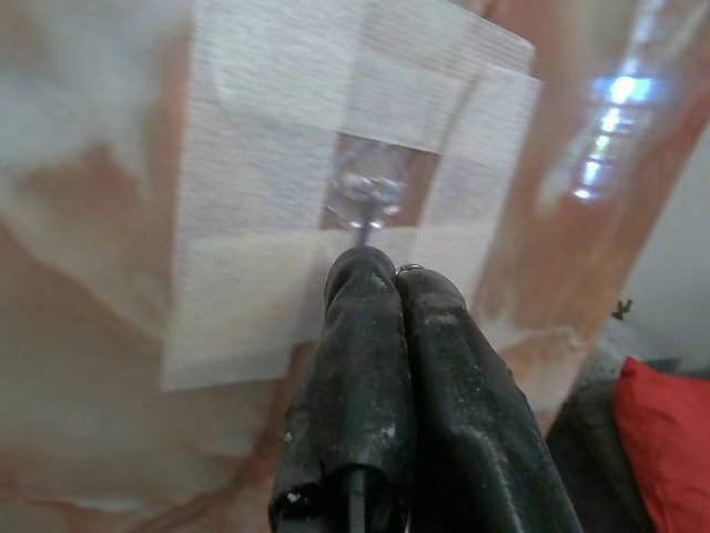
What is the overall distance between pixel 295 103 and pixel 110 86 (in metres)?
0.035

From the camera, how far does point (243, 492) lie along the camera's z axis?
13.9cm

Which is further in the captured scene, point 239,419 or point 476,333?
point 239,419

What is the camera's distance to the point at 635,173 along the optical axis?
0.173 metres

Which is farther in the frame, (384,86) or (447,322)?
(384,86)

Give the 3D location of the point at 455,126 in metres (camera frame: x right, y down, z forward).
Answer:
(0.028, -0.037, 0.122)

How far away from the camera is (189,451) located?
0.123 meters

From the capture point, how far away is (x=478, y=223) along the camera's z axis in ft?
0.471

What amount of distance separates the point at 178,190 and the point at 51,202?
0.023 meters

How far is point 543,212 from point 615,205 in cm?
4.1

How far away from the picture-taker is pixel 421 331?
0.068 metres

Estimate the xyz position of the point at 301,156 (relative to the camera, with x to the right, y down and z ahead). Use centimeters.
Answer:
(-1.2, -2.4, 10.2)

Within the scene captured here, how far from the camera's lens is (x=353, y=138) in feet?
0.352

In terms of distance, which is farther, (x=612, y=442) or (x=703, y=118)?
(x=612, y=442)

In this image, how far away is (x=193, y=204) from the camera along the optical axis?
0.096 m

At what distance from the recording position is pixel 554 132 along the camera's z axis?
0.470ft

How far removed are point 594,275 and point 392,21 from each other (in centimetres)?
14.4

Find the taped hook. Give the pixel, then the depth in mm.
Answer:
(365, 199), 117 mm
